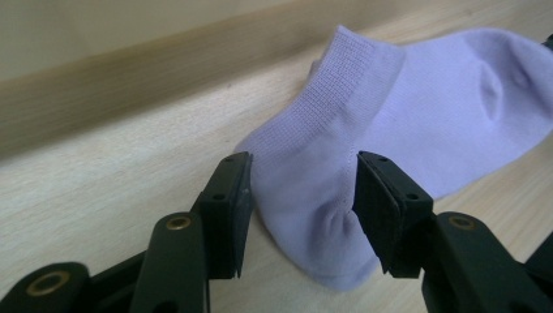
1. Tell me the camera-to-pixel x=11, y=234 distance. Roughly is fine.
9 cm
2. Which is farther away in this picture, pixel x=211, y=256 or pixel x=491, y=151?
pixel x=491, y=151
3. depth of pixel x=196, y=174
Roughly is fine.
11 cm
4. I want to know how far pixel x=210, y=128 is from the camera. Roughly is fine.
12 cm
